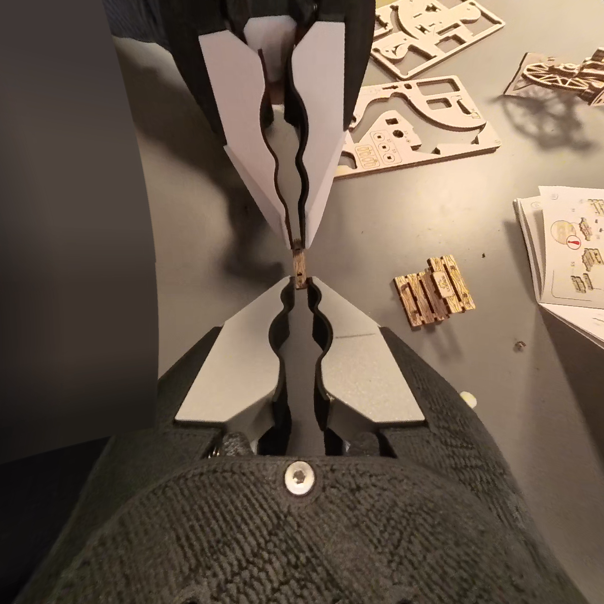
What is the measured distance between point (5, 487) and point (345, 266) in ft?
0.899

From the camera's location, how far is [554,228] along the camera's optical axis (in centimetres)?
17.8

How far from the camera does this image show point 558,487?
0.142m

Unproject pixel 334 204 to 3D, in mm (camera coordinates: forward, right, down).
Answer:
(191, 24, -73)

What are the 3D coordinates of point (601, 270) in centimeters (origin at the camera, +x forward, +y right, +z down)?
(17.6, 20.8, -2.2)

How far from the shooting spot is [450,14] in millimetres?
271

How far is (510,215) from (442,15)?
24.6 centimetres

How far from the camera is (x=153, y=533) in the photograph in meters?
0.043

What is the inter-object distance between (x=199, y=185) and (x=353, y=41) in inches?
4.98

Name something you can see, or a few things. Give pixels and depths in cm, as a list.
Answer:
- part-built wooden model (562,75): 22.4 cm
- small wooden strip (299,270): 15.5 cm

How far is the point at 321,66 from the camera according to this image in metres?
0.118

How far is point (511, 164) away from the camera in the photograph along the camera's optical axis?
8.51 inches

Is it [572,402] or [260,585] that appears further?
[572,402]

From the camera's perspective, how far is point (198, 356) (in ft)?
0.274

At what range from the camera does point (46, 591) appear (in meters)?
0.040

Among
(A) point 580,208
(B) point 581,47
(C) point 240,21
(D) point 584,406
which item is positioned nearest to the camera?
(C) point 240,21

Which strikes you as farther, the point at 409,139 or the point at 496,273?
the point at 409,139

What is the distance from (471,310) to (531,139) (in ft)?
0.606
